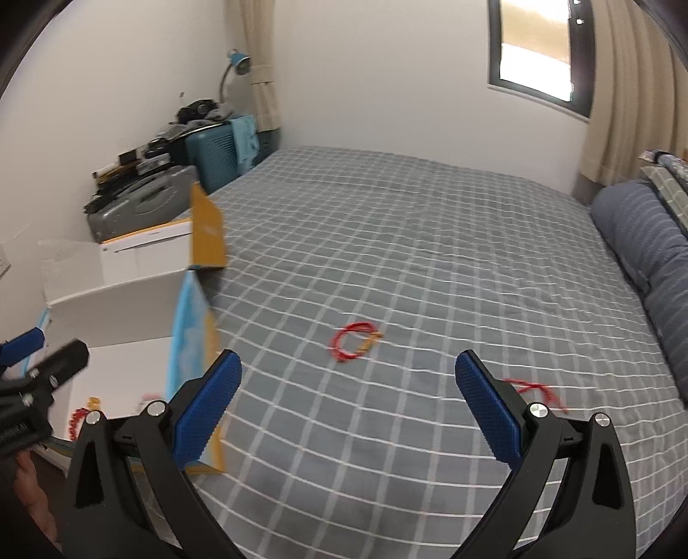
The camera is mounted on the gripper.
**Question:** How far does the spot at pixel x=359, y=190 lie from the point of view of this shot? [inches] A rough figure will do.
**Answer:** roughly 34 inches

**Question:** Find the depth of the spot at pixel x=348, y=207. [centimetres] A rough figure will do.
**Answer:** roughly 76 centimetres

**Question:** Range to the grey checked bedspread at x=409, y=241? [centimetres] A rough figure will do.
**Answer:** roughly 61 centimetres

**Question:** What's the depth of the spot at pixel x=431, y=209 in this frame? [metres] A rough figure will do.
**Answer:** roughly 0.76 metres

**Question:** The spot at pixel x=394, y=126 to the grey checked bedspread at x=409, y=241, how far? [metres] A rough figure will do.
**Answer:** roughly 0.68 metres

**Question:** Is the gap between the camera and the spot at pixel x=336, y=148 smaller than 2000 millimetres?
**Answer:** yes

